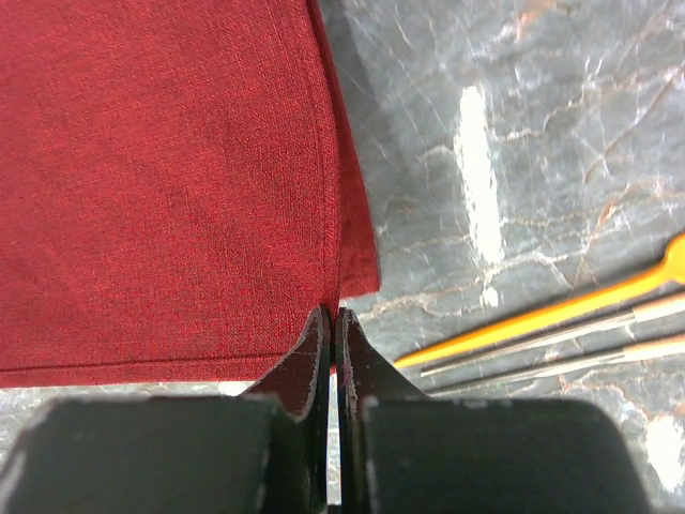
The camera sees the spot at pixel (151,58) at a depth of 16.8 cm.
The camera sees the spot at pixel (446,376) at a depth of 22.6 cm.
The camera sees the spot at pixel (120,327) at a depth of 21.2 cm.
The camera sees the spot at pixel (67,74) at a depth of 17.8 cm.
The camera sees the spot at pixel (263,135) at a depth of 16.6 cm.
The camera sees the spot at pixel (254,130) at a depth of 16.6 cm.
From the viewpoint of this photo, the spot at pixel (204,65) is 16.3 cm away.
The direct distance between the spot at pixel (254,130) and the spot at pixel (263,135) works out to 0.4 cm.
